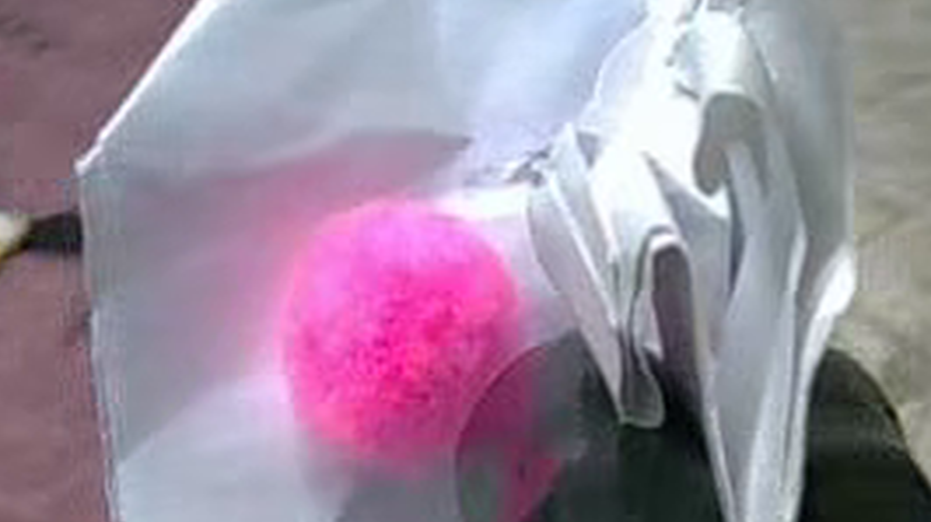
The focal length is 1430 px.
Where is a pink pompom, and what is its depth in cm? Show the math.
Location: (400, 331)
Edges: (323, 436), (461, 221)
Span in the image = √((461 − 323)² + (436 − 221)²) = 255 px
Physical span ≈ 2.0 cm
Distance from the camera = focal length × physical span / span in the image = 1430 × 2.0 / 255 = 11.2 cm
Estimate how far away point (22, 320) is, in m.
0.685
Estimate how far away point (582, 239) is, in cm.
8.9
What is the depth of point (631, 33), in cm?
11.0
